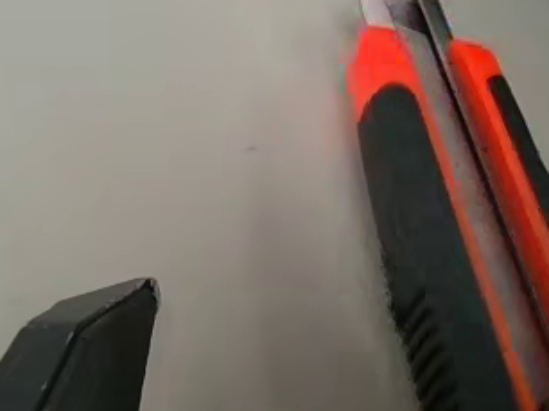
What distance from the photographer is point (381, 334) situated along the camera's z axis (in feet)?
0.369

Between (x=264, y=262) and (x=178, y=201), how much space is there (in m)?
0.020

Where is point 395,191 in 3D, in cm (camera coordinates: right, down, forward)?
(2.0, -0.2, 11.7)

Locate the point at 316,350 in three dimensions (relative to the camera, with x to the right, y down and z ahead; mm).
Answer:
(7, 23, 111)

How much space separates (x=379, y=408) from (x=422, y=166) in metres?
0.041

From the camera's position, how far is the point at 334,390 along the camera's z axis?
107 millimetres

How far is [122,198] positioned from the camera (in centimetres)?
13.1

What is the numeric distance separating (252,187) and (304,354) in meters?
0.035

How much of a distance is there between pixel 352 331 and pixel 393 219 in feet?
0.063

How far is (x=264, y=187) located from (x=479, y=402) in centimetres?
5.8

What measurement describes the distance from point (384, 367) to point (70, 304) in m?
0.050

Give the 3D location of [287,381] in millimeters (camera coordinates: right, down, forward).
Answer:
(2, 27, 108)

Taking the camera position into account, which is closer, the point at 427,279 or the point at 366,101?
the point at 427,279

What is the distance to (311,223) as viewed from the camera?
0.414 feet

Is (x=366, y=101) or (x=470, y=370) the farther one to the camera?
(x=366, y=101)

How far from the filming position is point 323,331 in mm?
113

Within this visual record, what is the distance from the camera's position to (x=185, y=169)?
0.134 metres

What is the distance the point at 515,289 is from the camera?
0.104 meters

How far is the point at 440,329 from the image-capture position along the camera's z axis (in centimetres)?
9.9

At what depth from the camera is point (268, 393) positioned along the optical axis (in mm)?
106
